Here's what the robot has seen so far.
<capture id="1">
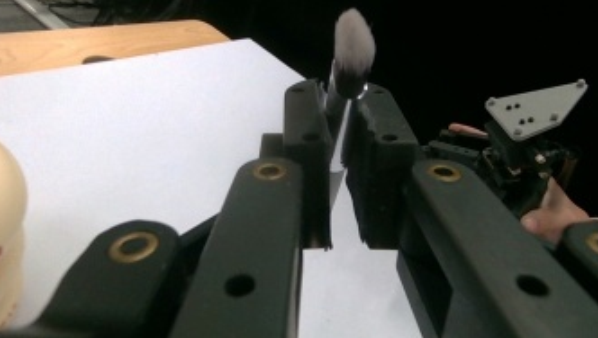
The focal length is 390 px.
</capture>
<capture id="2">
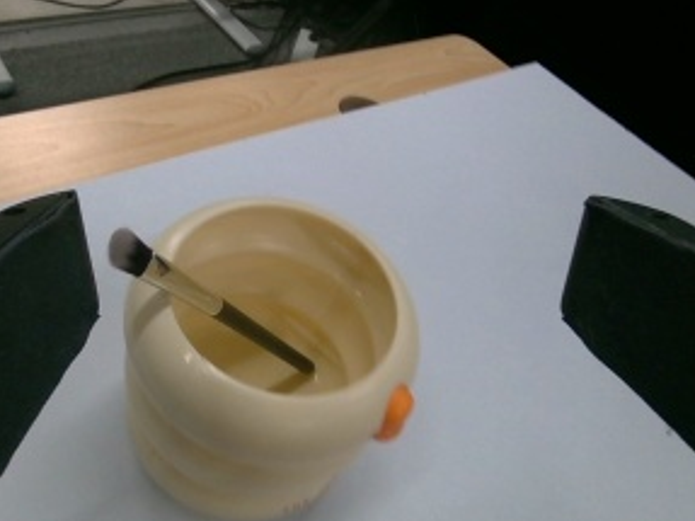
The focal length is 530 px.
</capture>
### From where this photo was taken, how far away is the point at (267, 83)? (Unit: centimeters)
46.8 centimetres

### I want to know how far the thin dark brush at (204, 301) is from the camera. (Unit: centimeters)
16.3 centimetres

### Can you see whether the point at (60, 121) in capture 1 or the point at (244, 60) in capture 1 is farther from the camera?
the point at (244, 60) in capture 1

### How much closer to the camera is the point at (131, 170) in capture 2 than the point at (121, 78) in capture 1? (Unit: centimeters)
10.1 centimetres

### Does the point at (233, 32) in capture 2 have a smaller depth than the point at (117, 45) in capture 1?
no

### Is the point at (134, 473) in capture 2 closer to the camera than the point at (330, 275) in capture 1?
yes

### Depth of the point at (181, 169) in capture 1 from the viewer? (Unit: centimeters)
35.5 centimetres

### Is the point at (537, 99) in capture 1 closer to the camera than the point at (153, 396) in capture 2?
no

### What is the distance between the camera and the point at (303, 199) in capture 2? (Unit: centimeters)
35.1 centimetres

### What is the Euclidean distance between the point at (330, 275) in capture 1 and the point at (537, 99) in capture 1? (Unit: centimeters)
23.3 centimetres

